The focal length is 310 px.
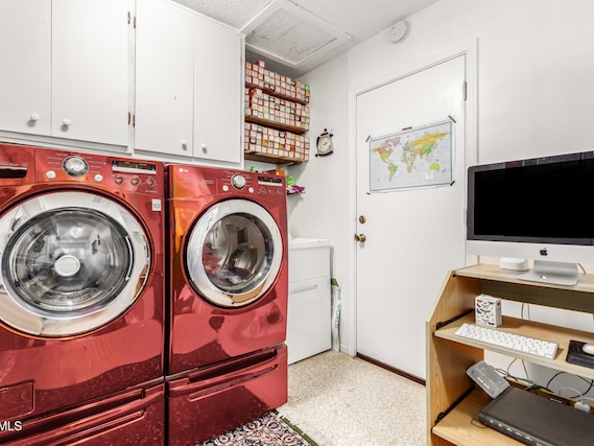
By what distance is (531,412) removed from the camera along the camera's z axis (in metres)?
1.29

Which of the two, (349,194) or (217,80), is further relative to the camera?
(349,194)

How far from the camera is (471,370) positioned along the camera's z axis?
1506 mm

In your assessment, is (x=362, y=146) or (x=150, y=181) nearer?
(x=150, y=181)

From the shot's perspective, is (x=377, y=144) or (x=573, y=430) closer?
(x=573, y=430)

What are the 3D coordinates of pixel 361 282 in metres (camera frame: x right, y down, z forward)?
(0.50, 0.46, 2.43)

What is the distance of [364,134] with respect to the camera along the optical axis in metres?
2.40

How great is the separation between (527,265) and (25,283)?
203 cm

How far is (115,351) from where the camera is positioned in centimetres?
120

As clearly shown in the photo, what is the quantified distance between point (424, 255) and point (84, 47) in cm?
230

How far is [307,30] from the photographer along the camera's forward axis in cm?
220

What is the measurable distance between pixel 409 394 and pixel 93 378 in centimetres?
174

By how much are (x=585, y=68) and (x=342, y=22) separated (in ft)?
4.50

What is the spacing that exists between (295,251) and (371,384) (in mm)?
1014

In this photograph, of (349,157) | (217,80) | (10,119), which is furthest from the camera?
(349,157)

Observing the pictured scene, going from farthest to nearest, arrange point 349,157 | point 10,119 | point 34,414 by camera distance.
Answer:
point 349,157, point 10,119, point 34,414

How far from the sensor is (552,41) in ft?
5.21

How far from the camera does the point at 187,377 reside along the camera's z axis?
1.40 metres

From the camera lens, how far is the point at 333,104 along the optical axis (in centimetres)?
261

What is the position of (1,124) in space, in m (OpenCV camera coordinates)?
(-1.36, -0.45, 1.36)

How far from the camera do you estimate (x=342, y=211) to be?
2.53 meters

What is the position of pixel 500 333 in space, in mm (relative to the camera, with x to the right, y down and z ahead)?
(804, 438, 1268)

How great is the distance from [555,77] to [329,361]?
2.19m
